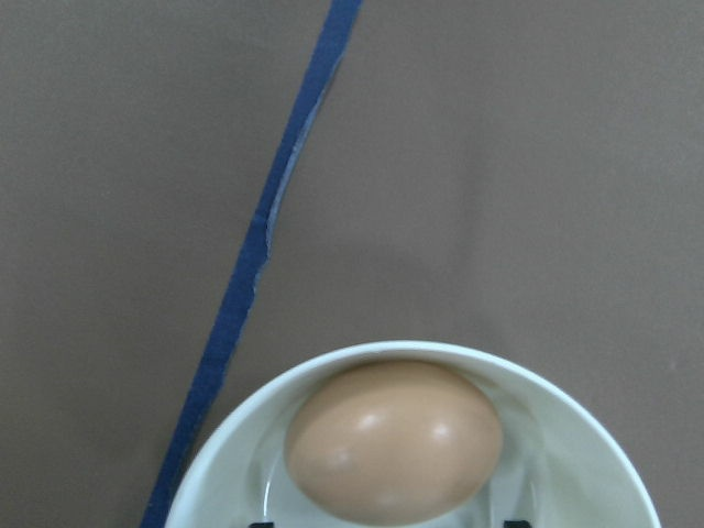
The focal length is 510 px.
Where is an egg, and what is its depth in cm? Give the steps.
Position in the image: (394, 442)
Opposite edges: (285, 443), (502, 443)
Size in the image = 502 - 285 = 217 px
Physical size ≈ 6.3 cm
Distance = focal length · physical size / size in the image = 510 · 6.3 / 217 = 14.8 cm
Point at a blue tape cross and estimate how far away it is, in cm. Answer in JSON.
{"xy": [238, 299], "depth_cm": 17.3}
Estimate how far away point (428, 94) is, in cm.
17.4
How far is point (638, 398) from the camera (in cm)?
16.7
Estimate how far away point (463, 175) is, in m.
0.172
